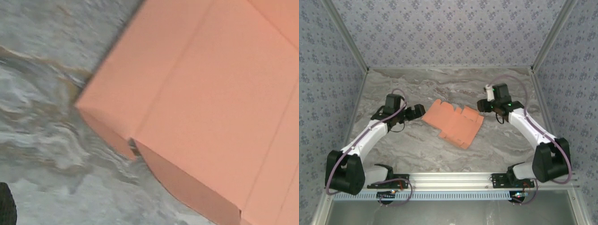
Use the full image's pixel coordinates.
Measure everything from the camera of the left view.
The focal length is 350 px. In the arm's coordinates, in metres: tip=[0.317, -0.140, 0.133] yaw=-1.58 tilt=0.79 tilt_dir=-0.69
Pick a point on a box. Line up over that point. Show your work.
Box: pixel (243, 102)
Going straight down, the gripper lands at: (65, 164)
Gap right in the picture ≈ 0.132 m
Gap up in the picture ≈ 0.038 m
Picture right, in the arm's axes = (cos(yaw), sin(yaw)) = (cos(-1.58), sin(-1.58)) = (-0.009, -1.000)
Picture up, in the arm's axes = (-sin(yaw), cos(yaw)) = (1.000, -0.009)
Move = gap right * picture right + gap up * picture up = 0.132 * (-0.009, -1.000) + 0.038 * (1.000, -0.009) = (0.037, -0.132) m
Target = tip + move = (0.317, -0.140) + (0.037, -0.132) = (0.354, -0.272) m
Distance to move = sqrt(0.037^2 + (-0.132)^2) = 0.137 m
Lined up to begin with (within 0.02 m)? 0.137 >= 0.02, so no
